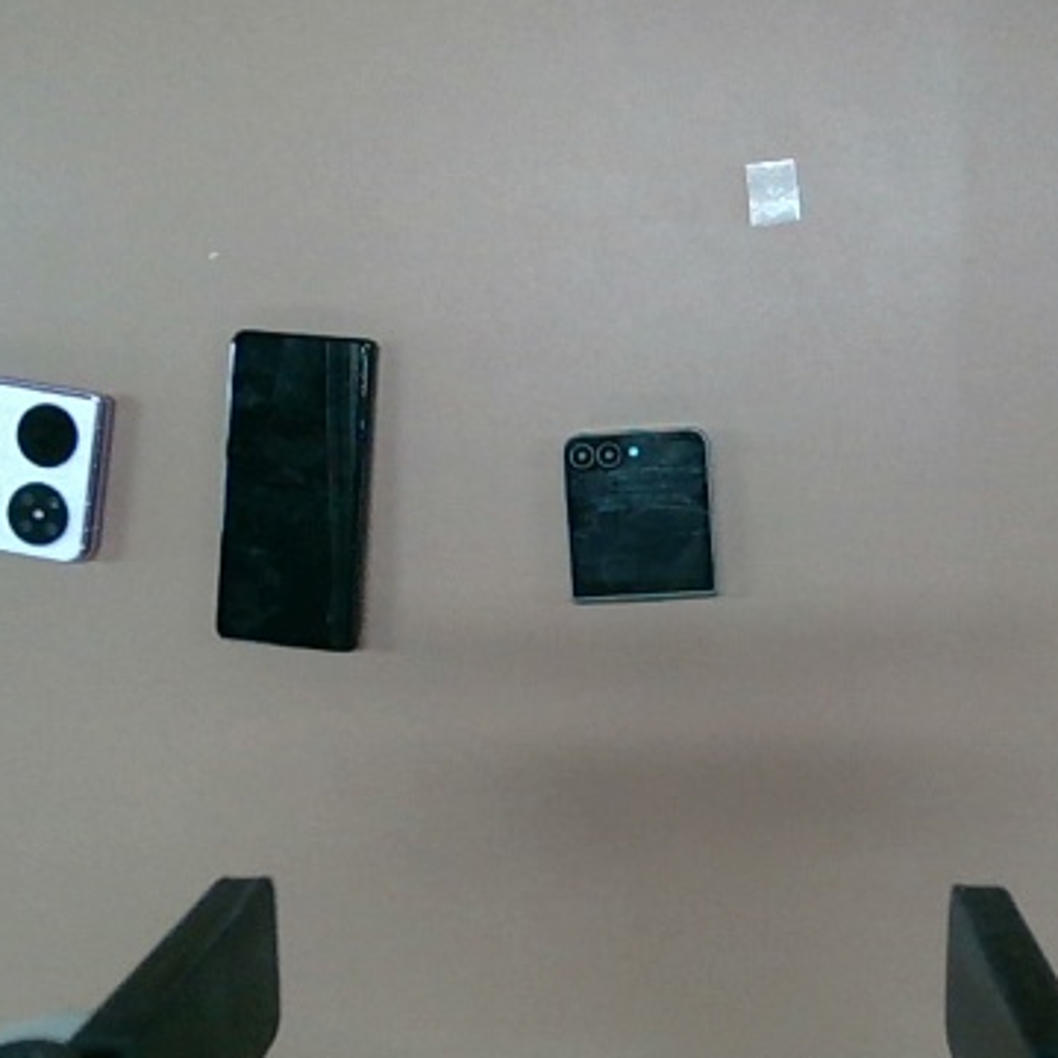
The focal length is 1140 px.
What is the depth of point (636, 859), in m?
0.59
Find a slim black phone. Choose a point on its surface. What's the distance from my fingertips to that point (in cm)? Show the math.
Where the fingertips would meet: pixel (616, 910), depth ≈ 16.4 cm
Slim black phone: pixel (304, 392), depth ≈ 56.4 cm
Ahead = object depth − fingertip depth = 56.4 − 16.4 = 40.0 cm
Right of the fingertips ≈ -18.0 cm
Down from the fingertips ≈ -10.6 cm
Total distance = √(ahead² + right² + down²) = √(40.0² + (-18.0)² + (-10.6)²) = 45.1 cm
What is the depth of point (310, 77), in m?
0.56
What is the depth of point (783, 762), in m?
0.58
